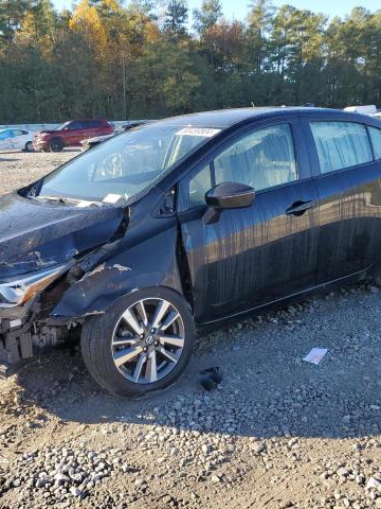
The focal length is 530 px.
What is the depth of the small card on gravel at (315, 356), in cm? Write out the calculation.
Edges: (303, 360), (327, 349)
Real size ≈ 19.7 cm
Size in pixels = sqrt((327 - 303)^2 + (360 - 349)^2) = 26 px
Distance from the camera = focal length * real size / size in pixels = 530 * 19.7 / 26 = 401.6 cm
